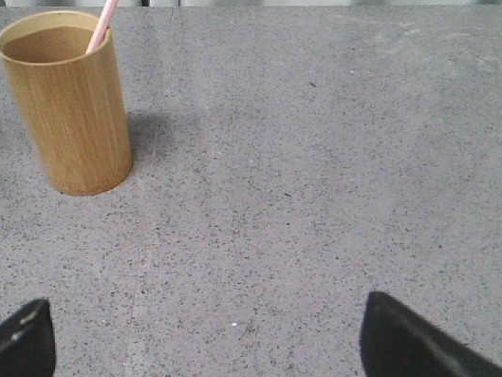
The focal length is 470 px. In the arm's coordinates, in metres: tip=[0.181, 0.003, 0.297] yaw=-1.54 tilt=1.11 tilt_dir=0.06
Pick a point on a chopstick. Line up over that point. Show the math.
Chopstick: at (106, 14)
Spot straight below the gripper: below the picture
Offset right in the picture ≈ -0.076 m
Offset up in the picture ≈ 0.271 m
Picture right, in the arm's axes = (cos(yaw), sin(yaw)) = (cos(-1.54), sin(-1.54)) = (0.031, -1.000)
Picture up, in the arm's axes = (-sin(yaw), cos(yaw)) = (1.000, 0.031)
Move = offset right · picture right + offset up · picture up = -0.076 · (0.031, -1.000) + 0.271 · (1.000, 0.031) = (0.269, 0.084) m
Goal = tip + move = (0.181, 0.003) + (0.269, 0.084) = (0.450, 0.087) m
Length of the move = √(0.269² + 0.084²) = 0.282 m
Already lined up (within 0.02 m)? 0.282 ≥ 0.02, so no
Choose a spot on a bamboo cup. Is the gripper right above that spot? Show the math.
Bamboo cup: at (72, 110)
Spot straight below the gripper: below the picture
Offset right in the picture ≈ -0.106 m
Offset up in the picture ≈ 0.225 m
Picture right, in the arm's axes = (cos(yaw), sin(yaw)) = (cos(-1.54), sin(-1.54)) = (0.031, -1.000)
Picture up, in the arm's axes = (-sin(yaw), cos(yaw)) = (1.000, 0.031)
Move = offset right · picture right + offset up · picture up = -0.106 · (0.031, -1.000) + 0.225 · (1.000, 0.031) = (0.222, 0.113) m
Goal = tip + move = (0.181, 0.003) + (0.222, 0.113) = (0.403, 0.116) m
Length of the move = √(0.222² + 0.113²) = 0.249 m
Lined up (within 0.02 m)? 0.249 ≥ 0.02, so no
